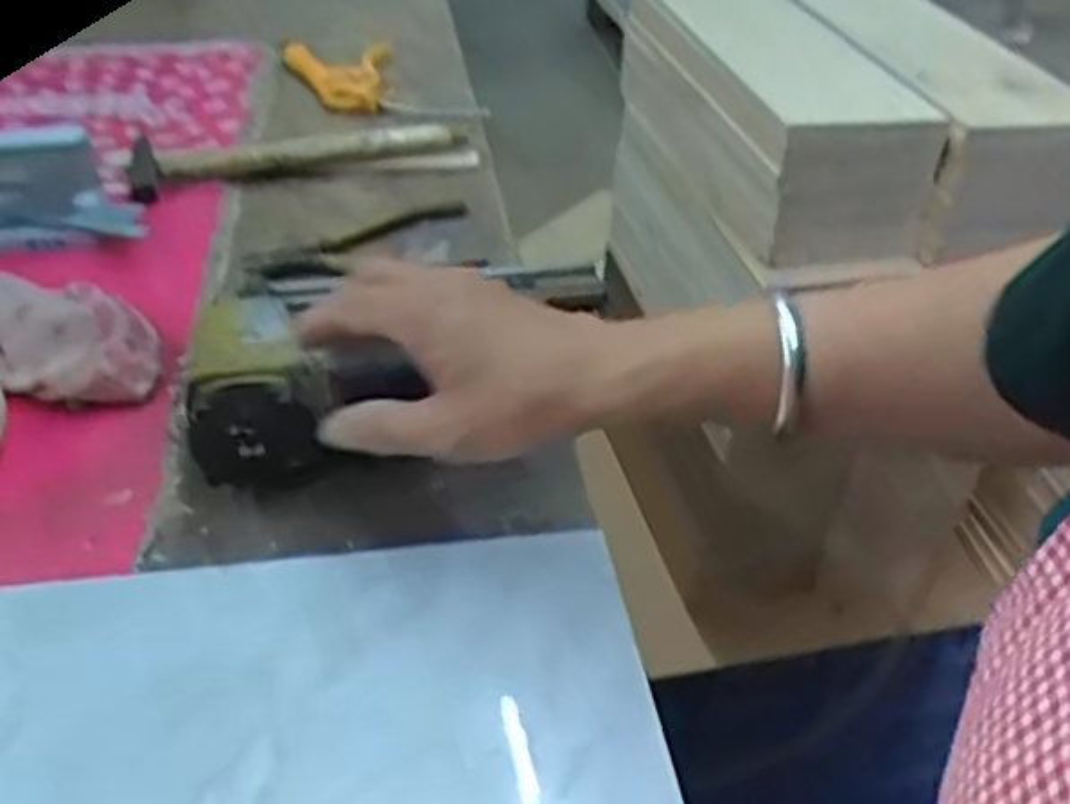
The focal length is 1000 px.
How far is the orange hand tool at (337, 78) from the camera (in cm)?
88.4
